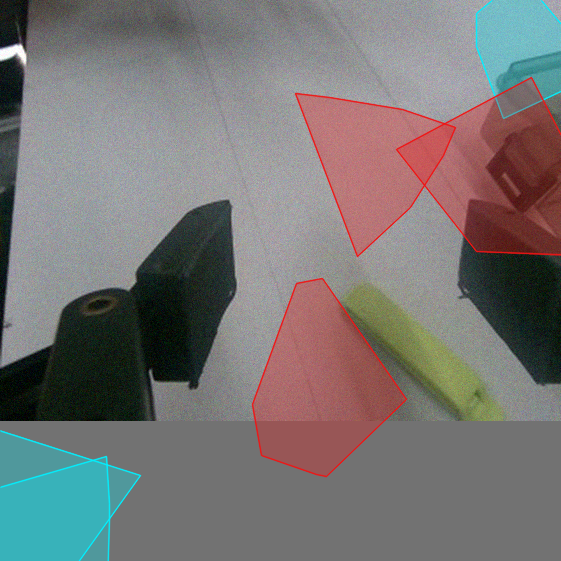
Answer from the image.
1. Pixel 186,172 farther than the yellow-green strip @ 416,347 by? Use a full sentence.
Along the viewing axis, pixel 186,172 lies beyond the yellow-green strip @ 416,347 by 6.5 cm.
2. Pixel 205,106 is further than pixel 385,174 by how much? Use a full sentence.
The depth of pixel 205,106 exceeds that of pixel 385,174 by 3.5 cm.
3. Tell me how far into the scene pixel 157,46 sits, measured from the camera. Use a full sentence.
The photo places pixel 157,46 at a depth of 24.9 cm.
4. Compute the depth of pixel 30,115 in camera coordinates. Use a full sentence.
The camera is separated from pixel 30,115 by 22.5 cm.
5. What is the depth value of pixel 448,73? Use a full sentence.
In camera coordinates, pixel 448,73 has a depth of 21.5 cm.
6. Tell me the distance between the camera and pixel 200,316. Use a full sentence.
The camera sees pixel 200,316 at a depth of 7.6 cm.
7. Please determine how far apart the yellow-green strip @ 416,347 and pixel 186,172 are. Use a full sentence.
The direct distance between the yellow-green strip @ 416,347 and pixel 186,172 works out to 13.2 cm.
